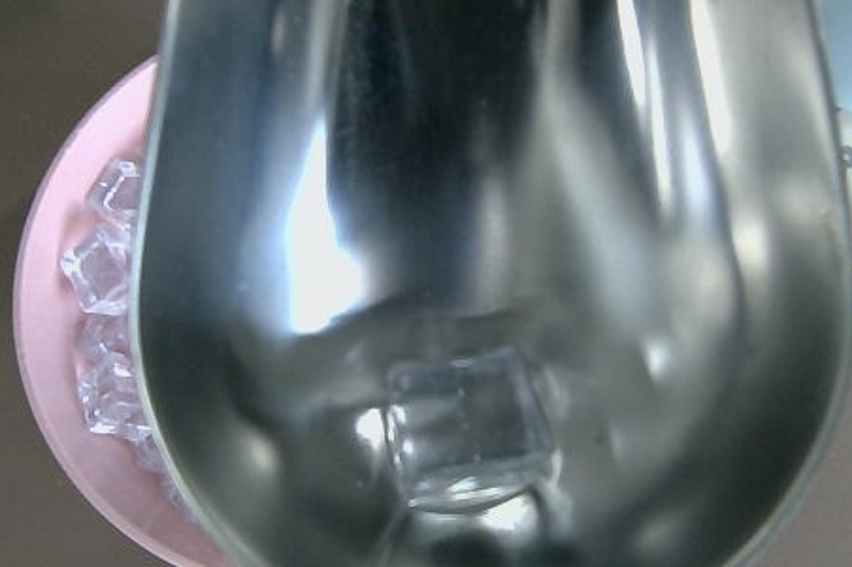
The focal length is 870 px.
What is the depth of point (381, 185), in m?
0.139
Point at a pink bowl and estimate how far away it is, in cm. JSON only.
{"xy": [125, 492], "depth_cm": 28.0}
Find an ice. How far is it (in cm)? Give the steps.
Position in the image: (97, 266)
Edge pixels: (95, 230), (95, 311)
Apparent size = 311 - 230 = 81 px
Real size ~ 2.8 cm
Depth = focal length * real size / apparent size = 870 * 2.8 / 81 = 30.1 cm
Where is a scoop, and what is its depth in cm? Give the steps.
Position in the image: (494, 317)
Edge pixels: (138, 340), (849, 340)
Apparent size = 849 - 138 = 711 px
Real size ~ 10.7 cm
Depth = focal length * real size / apparent size = 870 * 10.7 / 711 = 13.1 cm
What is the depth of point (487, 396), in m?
0.137
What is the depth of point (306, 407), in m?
0.137
